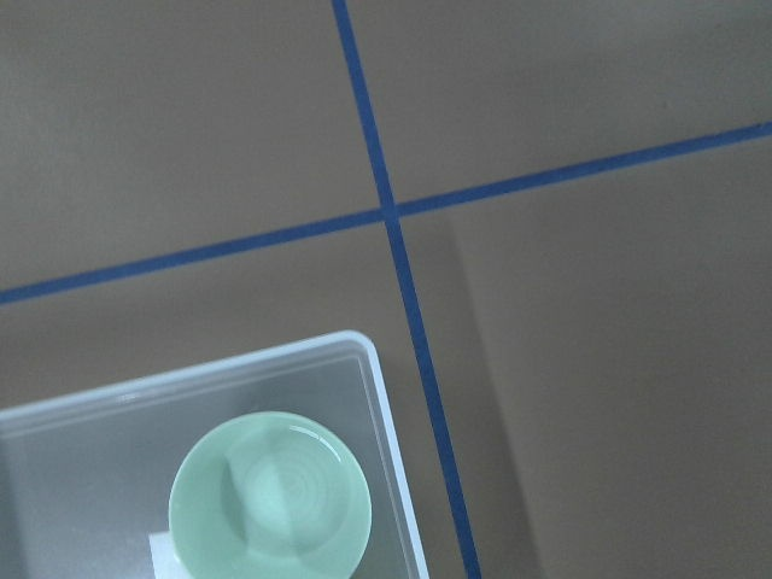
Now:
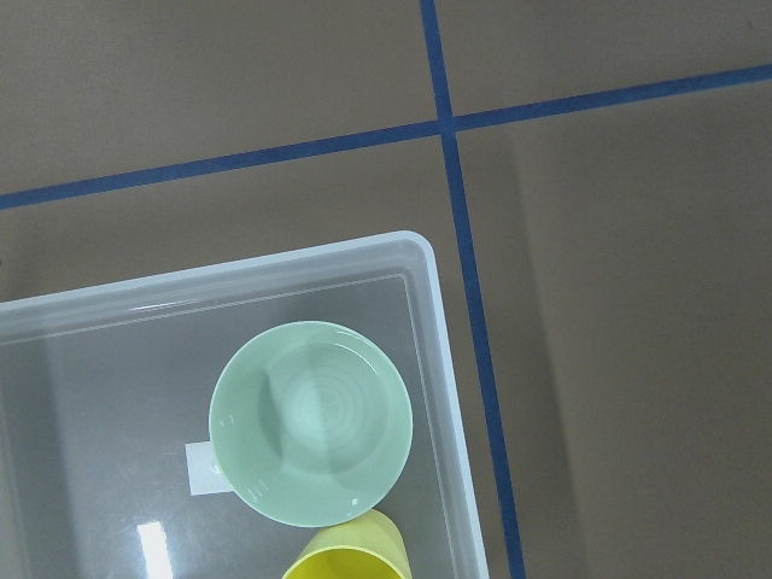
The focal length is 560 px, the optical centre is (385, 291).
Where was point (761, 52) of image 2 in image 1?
[677, 129]
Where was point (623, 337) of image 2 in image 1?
[569, 403]
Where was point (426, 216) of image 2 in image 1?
[376, 299]
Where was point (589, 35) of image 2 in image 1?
[517, 122]
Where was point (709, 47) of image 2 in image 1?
[629, 127]
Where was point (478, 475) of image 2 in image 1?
[441, 548]
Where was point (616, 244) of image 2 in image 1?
[557, 315]
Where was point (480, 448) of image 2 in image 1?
[441, 520]
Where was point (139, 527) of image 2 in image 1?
out of view
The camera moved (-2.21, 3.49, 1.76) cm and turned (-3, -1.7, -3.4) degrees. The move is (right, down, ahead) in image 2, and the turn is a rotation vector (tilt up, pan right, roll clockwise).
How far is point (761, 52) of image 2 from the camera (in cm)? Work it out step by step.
Same point in image 1: (677, 129)
Lens distortion: small
Corrected for the turn = (677, 129) rotated by (3, 1.7, 3.4) degrees = (714, 113)
Parallax in y = 113 - 52 = 61 px
Pixels from centre = 113 - 291 = -178 px
Depth = (focal length * move down - pixels from centre * move ahead) / parallax = (560 * 3.49 - (-178) * 1.76) / 61 = (1954.4 - (-313.28)) / 61 = 2267.68 / 61 = 37.2 cm
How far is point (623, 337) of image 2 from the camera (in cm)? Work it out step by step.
Same point in image 1: (569, 403)
Lens distortion: small
Corrected for the turn = (569, 403) rotated by (3, 1.7, 3.4) degrees = (580, 385)
Parallax in y = 385 - 337 = 48 px
Pixels from centre = 385 - 291 = 94 px
Depth = (focal length * move down - pixels from centre * move ahead) / parallax = (560 * 3.49 - 94 * 1.76) / 48 = (1954.4 - 165.44) / 48 = 1788.96 / 48 = 37.3 cm
